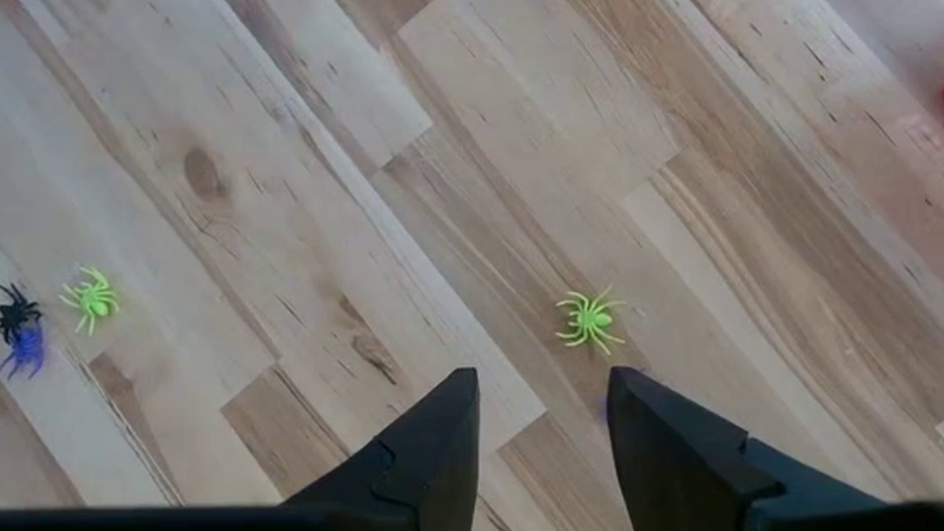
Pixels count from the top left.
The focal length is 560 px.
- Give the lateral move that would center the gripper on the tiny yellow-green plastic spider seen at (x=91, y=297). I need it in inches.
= 8.9 to the left
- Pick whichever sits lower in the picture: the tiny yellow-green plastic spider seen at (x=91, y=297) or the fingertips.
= The fingertips.
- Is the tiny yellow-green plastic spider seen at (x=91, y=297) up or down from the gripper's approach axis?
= down
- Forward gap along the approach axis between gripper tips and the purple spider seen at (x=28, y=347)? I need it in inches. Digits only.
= 6.6
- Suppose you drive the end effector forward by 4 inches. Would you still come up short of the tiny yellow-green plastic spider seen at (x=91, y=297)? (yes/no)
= Yes.
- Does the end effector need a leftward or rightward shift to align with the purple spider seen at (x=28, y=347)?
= left
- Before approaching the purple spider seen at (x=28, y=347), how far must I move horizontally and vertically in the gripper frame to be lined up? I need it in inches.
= 10.3 to the left / 2.9 down
